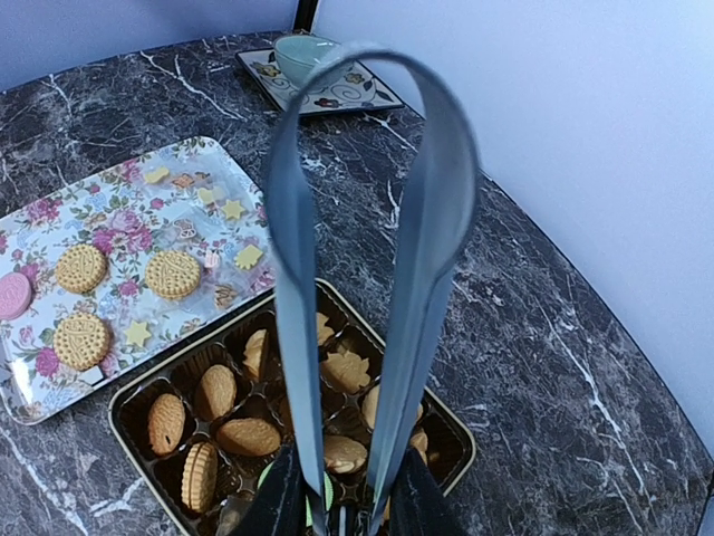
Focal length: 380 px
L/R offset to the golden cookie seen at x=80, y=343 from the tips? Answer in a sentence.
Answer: It's 20.4 cm to the left.
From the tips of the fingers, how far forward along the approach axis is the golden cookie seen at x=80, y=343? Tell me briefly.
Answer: 12.9 cm more.
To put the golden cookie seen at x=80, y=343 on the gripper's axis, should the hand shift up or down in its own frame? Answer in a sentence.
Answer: It's down.
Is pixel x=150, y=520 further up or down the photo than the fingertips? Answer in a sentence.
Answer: In the photo, pixel x=150, y=520 appears further down.
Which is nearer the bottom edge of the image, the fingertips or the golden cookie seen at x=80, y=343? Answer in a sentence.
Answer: The fingertips are nearer the bottom of the image than the golden cookie seen at x=80, y=343.
